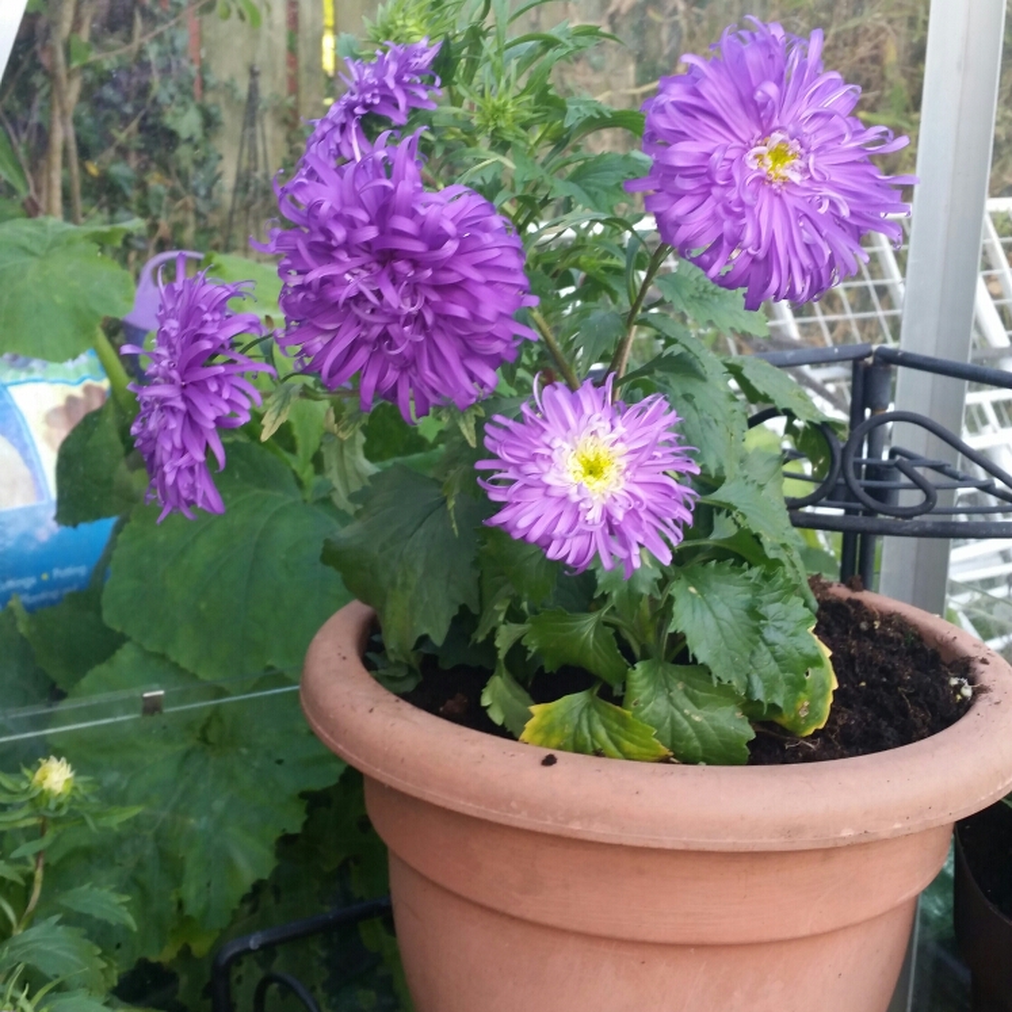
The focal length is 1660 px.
Query: Guess how far the purple flower at pixel column 767, row 168 is from the lens. Report lengths in cm. Just the number.
Result: 55.0
Query: Guess how far the green leaf at pixel column 184, row 795 is from the lens. Report lengths in cm. Just the number.
Result: 85.1
Query: Guess how far the yellowing leaf at pixel column 592, row 729 is from the lens. Report lengths in cm. Just the number.
Result: 63.4
Query: Guess how far the green stem at pixel column 634, row 310 is from the lens. Report lengths in cm. Just the number.
Result: 63.8
Query: Guess how far point column 312, row 600 is from the lens. Report lengths in cm. Just the number.
Result: 87.3
Query: Guess how far point column 339, row 672 is from the lens. Report lengths in cm. Just the number.
Result: 68.9
Query: Quick one: depth of point column 30, row 133 (cm)? Just the number.
Result: 101.0
Query: Estimate how far from the lens point column 375, row 759 is. Report lengths in cm. Just the number.
Result: 63.9
